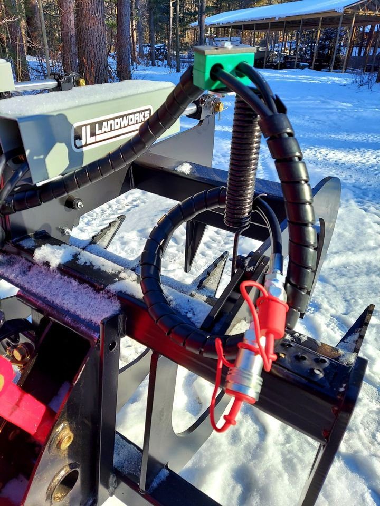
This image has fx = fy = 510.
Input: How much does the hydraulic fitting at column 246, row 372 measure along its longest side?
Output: Roughly 10 cm.
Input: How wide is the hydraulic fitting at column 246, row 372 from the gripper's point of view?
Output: Roughly 4 cm.
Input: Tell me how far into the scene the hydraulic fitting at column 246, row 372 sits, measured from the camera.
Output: Roughly 70 cm.
